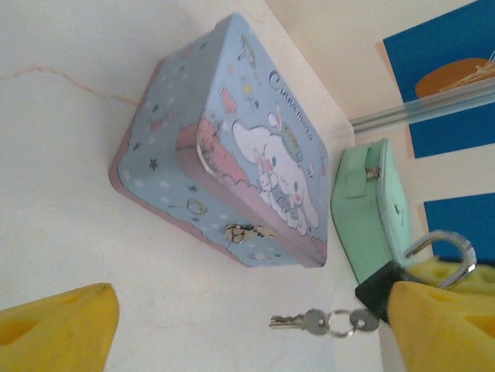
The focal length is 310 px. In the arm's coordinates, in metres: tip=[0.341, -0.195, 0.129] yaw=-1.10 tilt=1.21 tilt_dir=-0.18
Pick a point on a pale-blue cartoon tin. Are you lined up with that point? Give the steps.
Pale-blue cartoon tin: at (254, 155)
Where the gripper would land if lowered straight down: (58, 304)
Offset right in the picture ≈ 0.060 m
Offset up in the picture ≈ 0.086 m
Picture right, in the arm's axes = (cos(yaw), sin(yaw)) = (cos(-1.10), sin(-1.10)) = (0.454, -0.891)
Picture up, in the arm's axes = (-sin(yaw), cos(yaw)) = (0.891, 0.454)
Move = offset right × picture right + offset up × picture up = 0.060 × (0.454, -0.891) + 0.086 × (0.891, 0.454) = (0.104, -0.014) m
New position = tip + move = (0.341, -0.195) + (0.104, -0.014) = (0.445, -0.209) m
Length of the move = √(0.104² + (-0.014)²) = 0.105 m
Lined up (within 0.02 m)? 0.105 ≥ 0.02, so no
